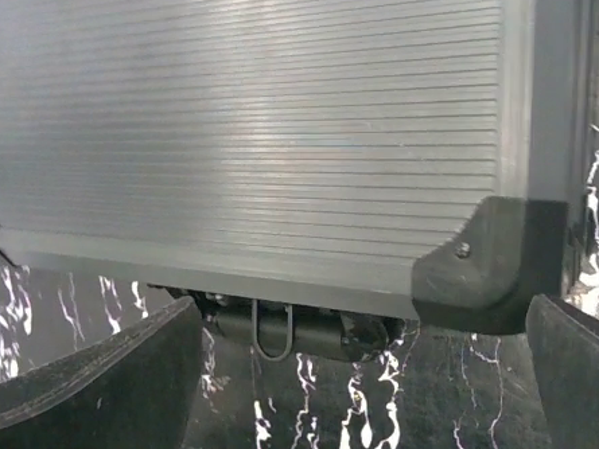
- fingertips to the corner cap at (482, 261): 0.062 m
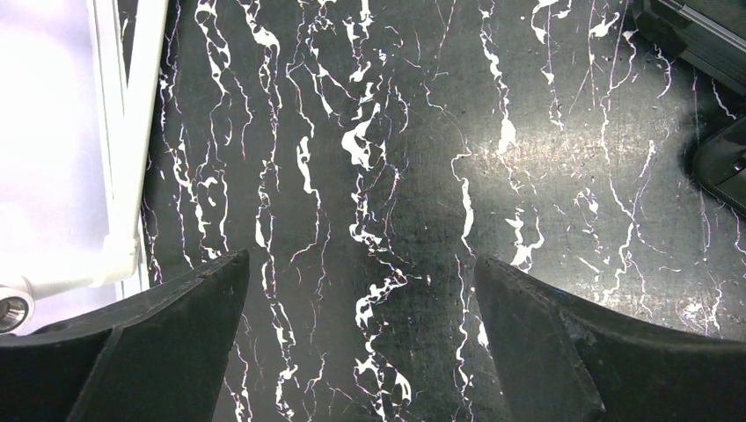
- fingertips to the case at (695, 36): 0.253 m
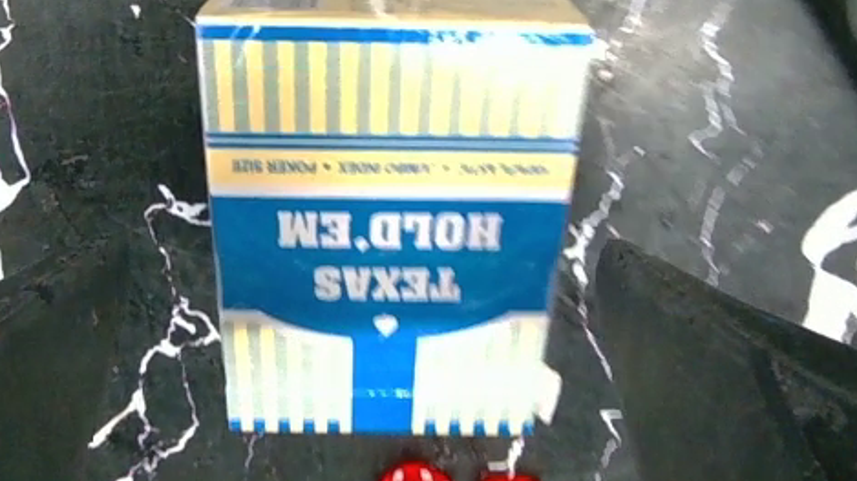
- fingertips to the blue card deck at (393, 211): 0.013 m
